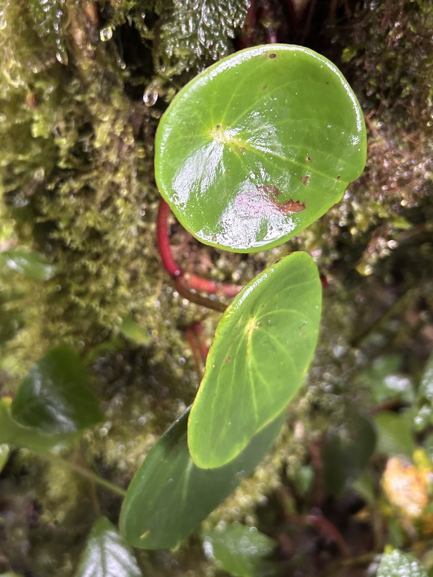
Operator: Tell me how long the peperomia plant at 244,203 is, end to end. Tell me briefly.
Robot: 3.8 inches, roughly.
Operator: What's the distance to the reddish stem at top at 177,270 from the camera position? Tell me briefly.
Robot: Roughly 4.9 inches.
